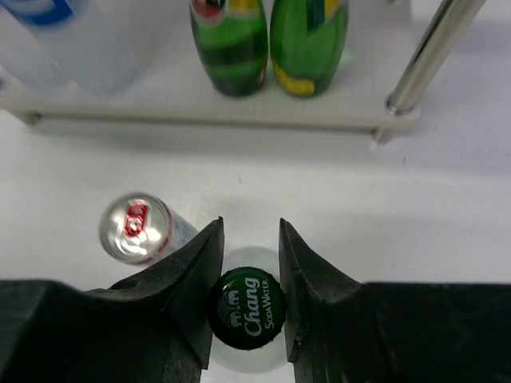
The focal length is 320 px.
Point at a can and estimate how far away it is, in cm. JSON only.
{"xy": [140, 230], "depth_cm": 22.1}
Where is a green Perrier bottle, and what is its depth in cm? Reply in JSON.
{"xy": [229, 29], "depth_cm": 24.9}
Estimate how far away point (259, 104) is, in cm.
33.0
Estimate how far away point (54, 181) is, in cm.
38.6
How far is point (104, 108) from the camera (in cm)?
34.5
